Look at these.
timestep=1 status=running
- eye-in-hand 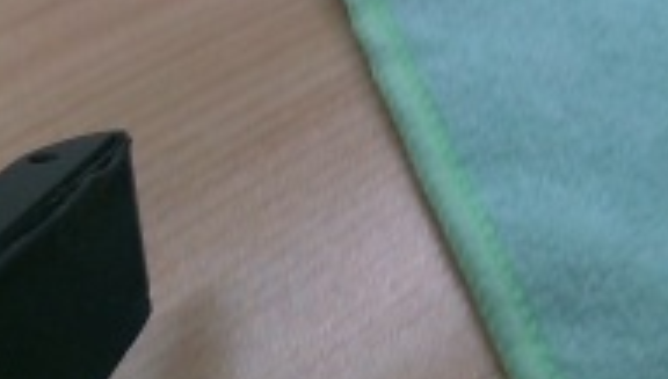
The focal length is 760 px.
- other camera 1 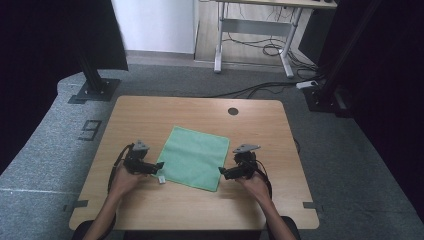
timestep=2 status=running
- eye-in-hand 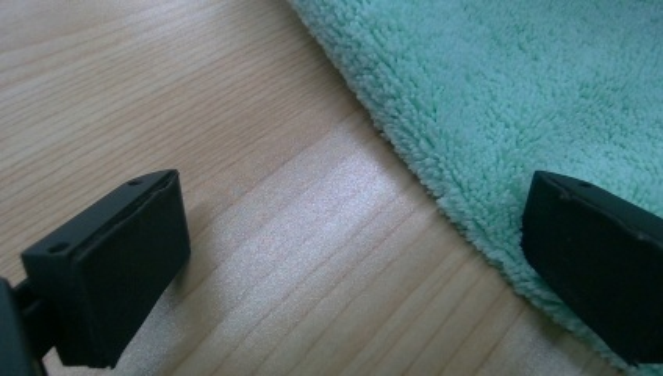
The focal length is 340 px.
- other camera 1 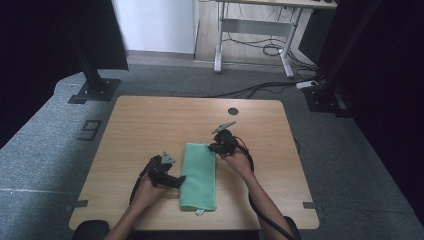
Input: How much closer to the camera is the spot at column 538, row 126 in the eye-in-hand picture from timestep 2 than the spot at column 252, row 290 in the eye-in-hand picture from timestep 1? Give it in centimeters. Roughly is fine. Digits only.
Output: 2
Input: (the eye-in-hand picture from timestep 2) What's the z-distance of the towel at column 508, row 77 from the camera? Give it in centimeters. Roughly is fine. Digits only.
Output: 11
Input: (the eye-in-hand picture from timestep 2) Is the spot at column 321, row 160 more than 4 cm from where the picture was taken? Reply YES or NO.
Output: YES.
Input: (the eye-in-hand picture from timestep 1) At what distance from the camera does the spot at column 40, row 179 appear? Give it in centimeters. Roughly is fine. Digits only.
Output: 8
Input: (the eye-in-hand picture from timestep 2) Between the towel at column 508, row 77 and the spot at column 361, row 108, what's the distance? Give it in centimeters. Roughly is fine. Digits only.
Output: 5
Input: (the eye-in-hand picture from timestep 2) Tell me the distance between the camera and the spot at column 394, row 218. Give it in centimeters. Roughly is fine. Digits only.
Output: 10
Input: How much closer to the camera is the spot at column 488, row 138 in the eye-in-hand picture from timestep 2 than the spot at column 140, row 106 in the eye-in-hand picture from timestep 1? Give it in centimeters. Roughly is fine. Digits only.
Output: 4
